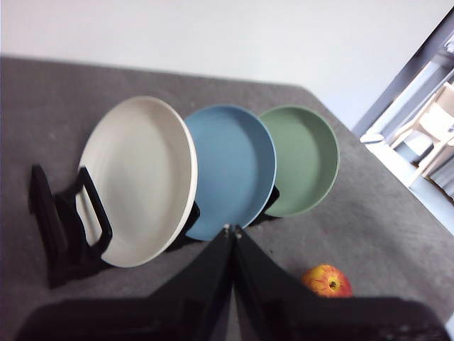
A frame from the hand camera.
How far should the end effector advance along its axis to be level with the apple? [cm] Just the number. 25.9
The distance from the gripper fingertips to the light blue plate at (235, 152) is what? [cm] Just the number. 34.0
Give me the in-plane correction for aiming the gripper at the apple. [cm] Just the number. Positive means left and down. -13.1, +23.2
